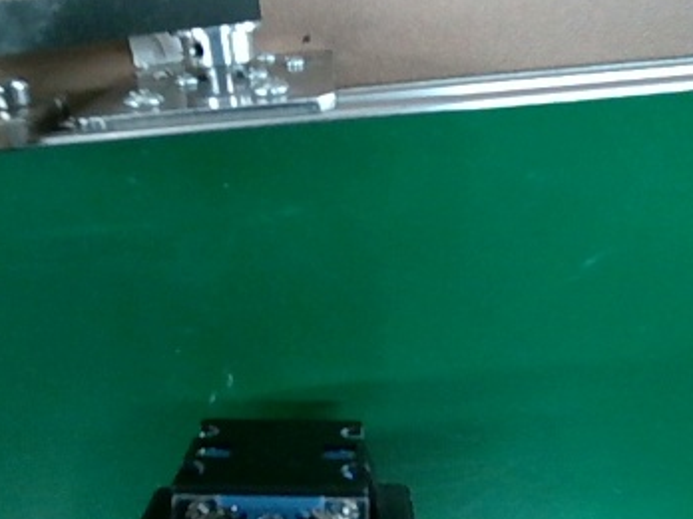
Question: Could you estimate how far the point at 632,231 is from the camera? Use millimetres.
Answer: 152mm

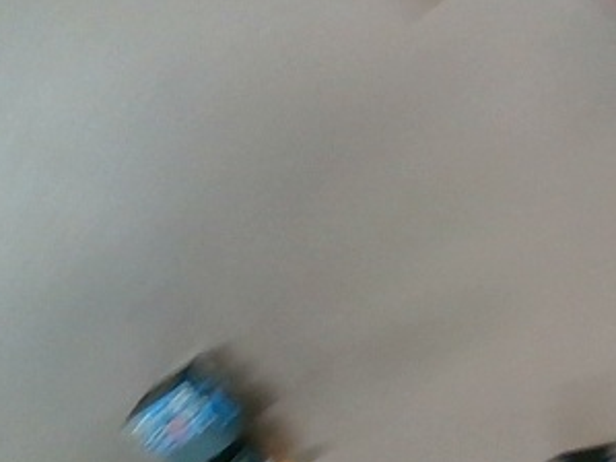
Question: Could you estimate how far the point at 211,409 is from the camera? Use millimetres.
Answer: 385mm

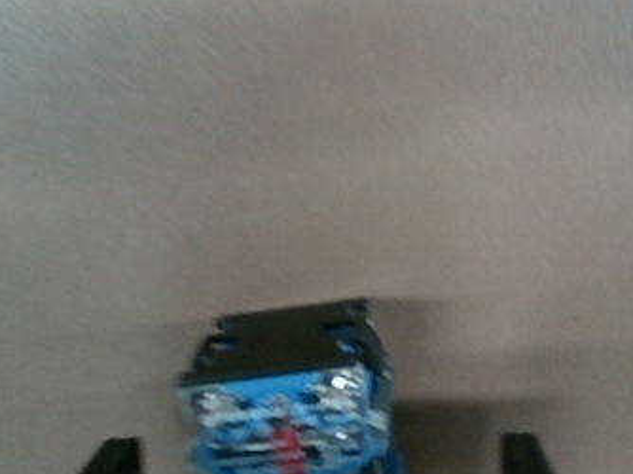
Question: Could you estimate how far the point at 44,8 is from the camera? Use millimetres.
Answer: 136mm

